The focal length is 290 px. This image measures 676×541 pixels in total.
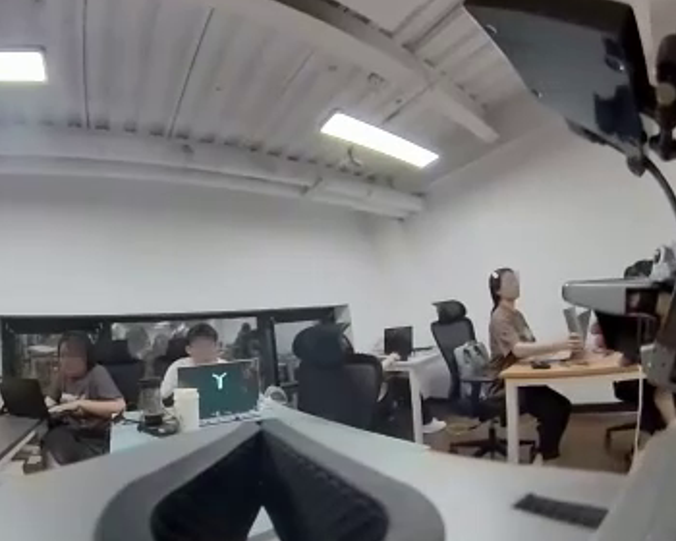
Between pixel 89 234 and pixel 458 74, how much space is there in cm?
328.9

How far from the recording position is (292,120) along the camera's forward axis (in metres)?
2.410

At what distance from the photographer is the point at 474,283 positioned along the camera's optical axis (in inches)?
120.71

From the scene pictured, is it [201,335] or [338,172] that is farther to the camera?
[338,172]

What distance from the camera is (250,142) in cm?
252.6

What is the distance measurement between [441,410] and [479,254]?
1.716 meters

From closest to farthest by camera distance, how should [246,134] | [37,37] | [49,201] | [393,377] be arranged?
[37,37], [49,201], [246,134], [393,377]

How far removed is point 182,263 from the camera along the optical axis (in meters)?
2.250

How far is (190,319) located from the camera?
2.326m

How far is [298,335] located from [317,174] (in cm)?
170.7

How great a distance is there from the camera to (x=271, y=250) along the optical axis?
2.881m

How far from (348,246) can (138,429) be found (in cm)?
304.8

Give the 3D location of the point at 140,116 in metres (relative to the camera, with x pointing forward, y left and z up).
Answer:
(1.772, 1.469, 1.265)

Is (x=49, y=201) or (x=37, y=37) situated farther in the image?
(x=49, y=201)

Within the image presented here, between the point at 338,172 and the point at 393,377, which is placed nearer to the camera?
the point at 393,377

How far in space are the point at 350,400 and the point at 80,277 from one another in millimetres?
2144

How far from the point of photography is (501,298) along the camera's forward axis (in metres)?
1.898

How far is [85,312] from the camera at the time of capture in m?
1.630

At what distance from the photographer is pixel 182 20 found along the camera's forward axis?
1214mm

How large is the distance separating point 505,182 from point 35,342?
451.5 cm

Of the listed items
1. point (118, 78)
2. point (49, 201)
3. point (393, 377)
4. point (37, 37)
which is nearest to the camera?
point (37, 37)

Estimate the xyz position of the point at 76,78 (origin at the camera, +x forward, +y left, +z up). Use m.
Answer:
(1.202, 1.615, 1.357)

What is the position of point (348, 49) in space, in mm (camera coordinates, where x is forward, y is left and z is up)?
(1491, -136, 1255)
